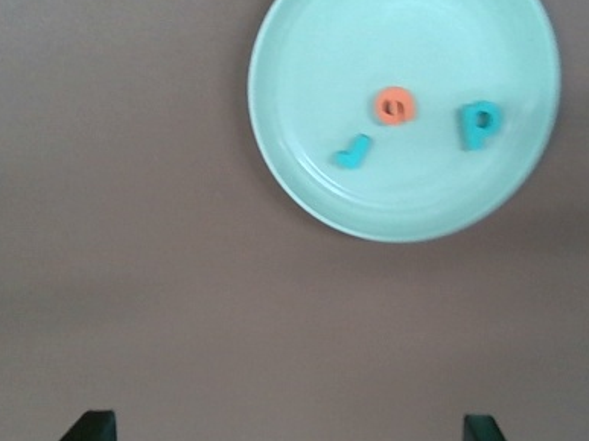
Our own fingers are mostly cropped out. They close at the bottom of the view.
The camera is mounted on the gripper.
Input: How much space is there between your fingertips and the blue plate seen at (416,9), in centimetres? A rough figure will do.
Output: 30
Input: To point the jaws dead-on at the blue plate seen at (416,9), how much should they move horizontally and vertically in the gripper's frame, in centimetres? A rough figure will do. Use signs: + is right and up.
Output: (7, 17)
